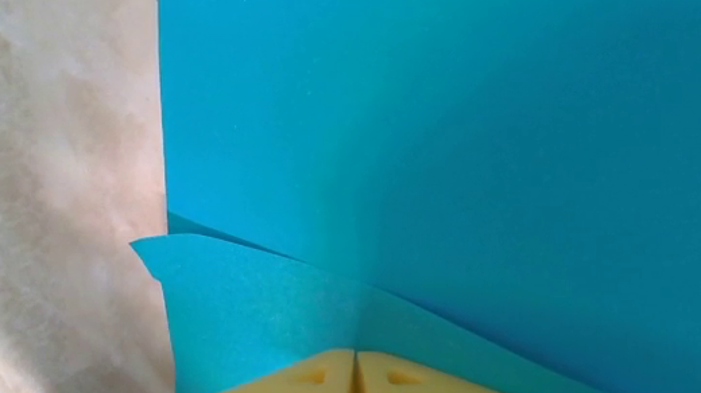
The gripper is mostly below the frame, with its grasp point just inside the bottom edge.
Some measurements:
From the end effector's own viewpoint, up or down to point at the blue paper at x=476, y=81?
In the picture, up.

